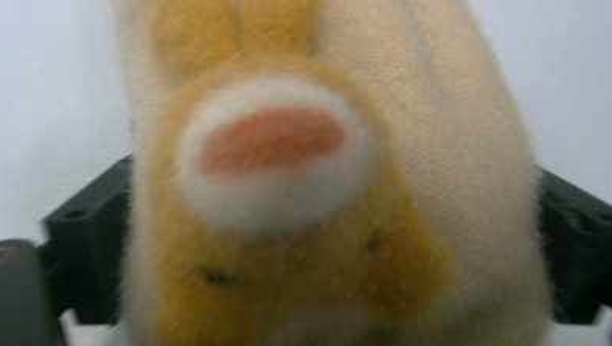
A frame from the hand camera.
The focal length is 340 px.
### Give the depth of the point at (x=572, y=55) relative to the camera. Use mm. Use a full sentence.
The z-distance from the camera to the point at (x=572, y=55) is 115 mm.

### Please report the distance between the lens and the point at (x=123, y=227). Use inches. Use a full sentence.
The point at (x=123, y=227) appears at a camera distance of 2.8 in.

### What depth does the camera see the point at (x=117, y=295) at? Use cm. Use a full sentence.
Measured from the camera, the point at (x=117, y=295) is 6.8 cm away.

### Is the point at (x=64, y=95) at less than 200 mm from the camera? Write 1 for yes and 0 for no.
1

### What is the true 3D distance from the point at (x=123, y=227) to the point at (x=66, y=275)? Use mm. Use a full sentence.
Measured in 3D, the distance from the point at (x=123, y=227) to the point at (x=66, y=275) is 13 mm.

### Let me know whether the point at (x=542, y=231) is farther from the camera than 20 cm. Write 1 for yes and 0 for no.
0

